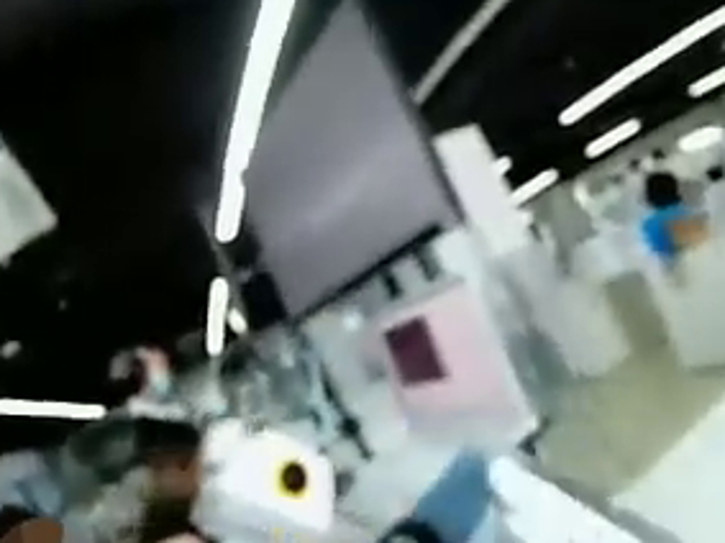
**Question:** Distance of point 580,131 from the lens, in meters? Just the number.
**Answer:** 5.396

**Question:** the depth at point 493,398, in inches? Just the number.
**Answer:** 30.5

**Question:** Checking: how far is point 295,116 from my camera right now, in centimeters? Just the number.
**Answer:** 89.5

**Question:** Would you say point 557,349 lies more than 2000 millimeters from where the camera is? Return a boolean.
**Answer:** True

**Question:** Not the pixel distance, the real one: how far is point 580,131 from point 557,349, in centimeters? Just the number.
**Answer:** 271.3

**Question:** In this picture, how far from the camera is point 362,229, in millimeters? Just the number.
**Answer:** 788

